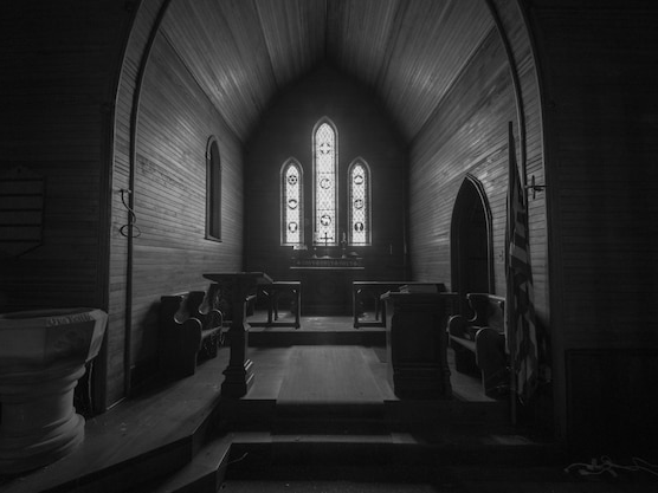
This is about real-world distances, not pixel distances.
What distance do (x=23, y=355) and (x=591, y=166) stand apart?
4.67m

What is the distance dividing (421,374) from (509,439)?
0.82 meters

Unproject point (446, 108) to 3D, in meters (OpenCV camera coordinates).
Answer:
(2.00, -2.35, 5.16)

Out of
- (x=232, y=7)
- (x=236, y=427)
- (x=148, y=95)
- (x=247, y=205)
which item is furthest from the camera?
(x=247, y=205)

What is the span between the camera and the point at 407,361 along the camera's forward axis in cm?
295

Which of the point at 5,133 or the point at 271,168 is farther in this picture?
the point at 271,168

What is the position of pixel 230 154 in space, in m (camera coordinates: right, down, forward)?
(-2.18, -2.03, 6.67)

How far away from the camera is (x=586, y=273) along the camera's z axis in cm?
267

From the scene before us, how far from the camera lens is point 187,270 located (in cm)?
453

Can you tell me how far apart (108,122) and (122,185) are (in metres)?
0.60

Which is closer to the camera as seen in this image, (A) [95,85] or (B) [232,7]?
(A) [95,85]

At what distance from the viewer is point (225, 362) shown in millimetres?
4002

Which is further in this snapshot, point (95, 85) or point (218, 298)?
point (218, 298)

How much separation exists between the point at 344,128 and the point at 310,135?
0.92m

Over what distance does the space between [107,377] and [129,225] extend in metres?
1.47

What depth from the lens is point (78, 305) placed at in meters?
2.80

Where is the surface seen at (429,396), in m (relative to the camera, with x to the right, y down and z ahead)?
(0.93, 1.40, 2.84)

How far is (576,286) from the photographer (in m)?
2.67

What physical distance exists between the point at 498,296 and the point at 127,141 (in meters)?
4.41

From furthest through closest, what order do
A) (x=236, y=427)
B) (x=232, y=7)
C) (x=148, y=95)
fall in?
(x=232, y=7), (x=148, y=95), (x=236, y=427)

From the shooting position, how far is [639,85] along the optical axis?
2736 millimetres

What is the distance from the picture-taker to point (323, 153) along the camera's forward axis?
7.99m

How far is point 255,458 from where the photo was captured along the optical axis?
95.8 inches
